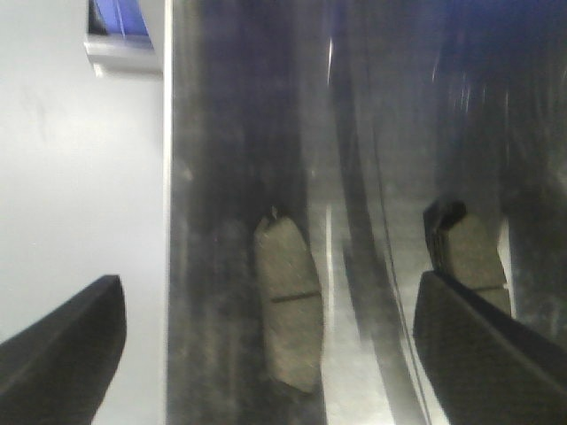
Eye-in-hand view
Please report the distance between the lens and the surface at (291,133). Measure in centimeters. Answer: 28.5
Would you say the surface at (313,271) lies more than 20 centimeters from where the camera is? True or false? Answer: true
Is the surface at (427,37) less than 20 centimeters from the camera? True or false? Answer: false
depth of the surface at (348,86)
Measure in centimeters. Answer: 29.6
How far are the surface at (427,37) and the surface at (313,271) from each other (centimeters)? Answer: 18.5
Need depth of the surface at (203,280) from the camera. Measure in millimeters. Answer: 264
